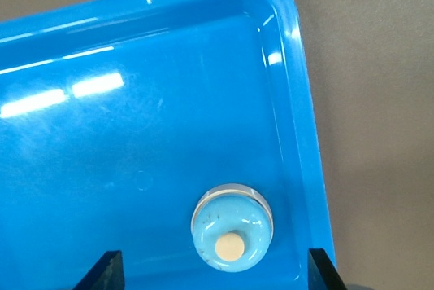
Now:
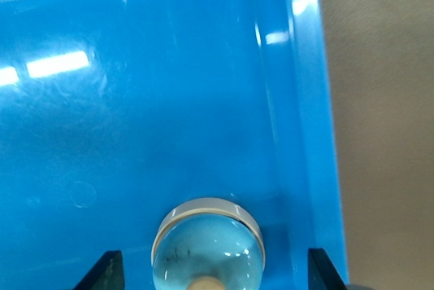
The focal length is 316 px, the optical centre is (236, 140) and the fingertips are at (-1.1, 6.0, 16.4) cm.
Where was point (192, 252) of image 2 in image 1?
[220, 217]
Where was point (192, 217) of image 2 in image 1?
[220, 196]
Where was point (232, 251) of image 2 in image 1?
[248, 219]
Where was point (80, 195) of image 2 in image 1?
[142, 181]
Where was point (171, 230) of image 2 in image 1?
[205, 204]
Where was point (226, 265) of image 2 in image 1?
[244, 226]
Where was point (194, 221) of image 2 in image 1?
[222, 198]
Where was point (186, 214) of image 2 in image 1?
[216, 194]
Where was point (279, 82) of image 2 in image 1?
[280, 99]
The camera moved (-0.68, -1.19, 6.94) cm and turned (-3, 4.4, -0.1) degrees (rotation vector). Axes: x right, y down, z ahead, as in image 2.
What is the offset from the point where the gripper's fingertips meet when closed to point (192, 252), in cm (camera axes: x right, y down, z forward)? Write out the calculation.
Match in image 1: (220, 217)
Lens distortion: small
With the camera's turn undone = (220, 217) rotated by (3, -4.4, 0.1) degrees = (196, 200)
Parallax in y = 200 - 252 = -52 px
Pixels from centre = 200 - 140 = 60 px
Depth = (focal length * move down - pixels from centre * move ahead) / parallax = (316 * (-1.19) - 60 * 6.94) / (-52) = (-376.04 - 416.4) / (-52) = -792.44 / (-52) = 15.2 cm
Right of the camera = (x - centre x) * depth / focal length = (192 - 236) * 15.2 / 316 = -2.1 cm
Down from the camera = (y - centre y) * depth / focal length = (252 - 140) * 15.2 / 316 = 5.4 cm
Offset = (right, down, depth) - fingertips = (-2.1, 5.4, 15.2) - (-1.1, 6.0, 16.4) = (-1.0, -0.6, -1.2) cm
Between the fingers? yes
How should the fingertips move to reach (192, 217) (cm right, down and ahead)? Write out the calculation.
Match in image 1: (220, 196)
Lens distortion: small
With the camera's turn undone = (220, 196) rotated by (3, -4.4, 0.1) degrees = (196, 179)
Parallax in y = 179 - 217 = -38 px
Pixels from centre = 179 - 140 = 39 px
Depth = (focal length * move down - pixels from centre * move ahead) / parallax = (316 * (-1.19) - 39 * 6.94) / (-38) = (-376.04 - 270.66) / (-38) = -646.7 / (-38) = 17.0 cm
Right of the camera = (x - centre x) * depth / focal length = (192 - 236) * 17.0 / 316 = -2.4 cm
Down from the camera = (y - centre y) * depth / focal length = (217 - 140) * 17.0 / 316 = 4.1 cm
Offset = (right, down, depth) - fingertips = (-2.4, 4.1, 17.0) - (-1.1, 6.0, 16.4) = (-1.3, -1.9, 0.6) cm
Between the fingers? maybe
